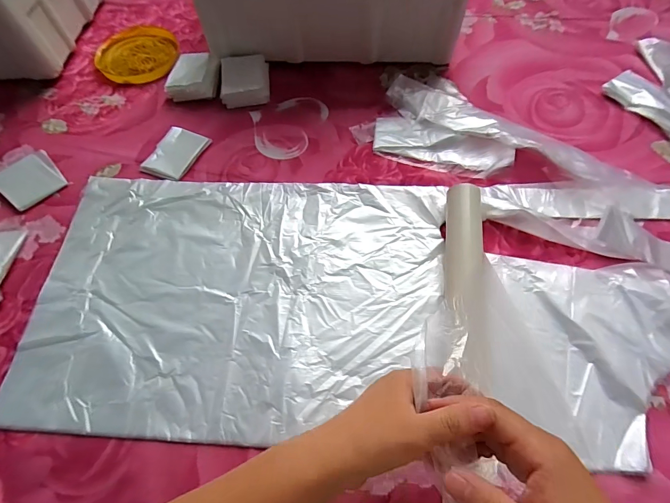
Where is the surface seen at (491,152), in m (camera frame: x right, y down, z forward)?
(0.207, -0.132, 0.478)

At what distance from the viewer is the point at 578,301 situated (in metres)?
0.384

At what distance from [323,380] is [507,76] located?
53.7 cm

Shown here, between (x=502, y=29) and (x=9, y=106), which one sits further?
(x=502, y=29)

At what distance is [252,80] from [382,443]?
51.5 centimetres

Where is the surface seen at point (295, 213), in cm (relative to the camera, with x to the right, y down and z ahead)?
(-5.0, -4.8, 45.3)

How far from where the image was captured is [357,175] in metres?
0.478

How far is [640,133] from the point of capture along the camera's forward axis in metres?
0.496

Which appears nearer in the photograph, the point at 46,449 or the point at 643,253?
the point at 46,449

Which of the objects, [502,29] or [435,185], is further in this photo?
[502,29]

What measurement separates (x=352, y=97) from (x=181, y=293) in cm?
37.3

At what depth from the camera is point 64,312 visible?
39.5 centimetres

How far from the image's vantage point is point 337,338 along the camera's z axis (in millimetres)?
380

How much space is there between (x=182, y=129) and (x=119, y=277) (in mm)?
235

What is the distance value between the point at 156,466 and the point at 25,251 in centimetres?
30.8

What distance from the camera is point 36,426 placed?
0.345m

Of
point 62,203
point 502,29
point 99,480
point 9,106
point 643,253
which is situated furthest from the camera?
point 502,29

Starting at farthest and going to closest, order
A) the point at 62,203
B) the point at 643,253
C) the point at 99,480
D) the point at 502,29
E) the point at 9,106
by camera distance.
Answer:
the point at 502,29, the point at 9,106, the point at 62,203, the point at 643,253, the point at 99,480

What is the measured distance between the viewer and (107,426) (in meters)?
0.347

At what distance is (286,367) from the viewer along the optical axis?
14.38 inches

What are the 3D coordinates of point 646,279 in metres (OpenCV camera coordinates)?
(0.340, 0.030, 0.393)

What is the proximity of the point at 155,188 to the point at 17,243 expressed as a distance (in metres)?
0.170

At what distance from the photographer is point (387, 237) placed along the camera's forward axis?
0.435 meters
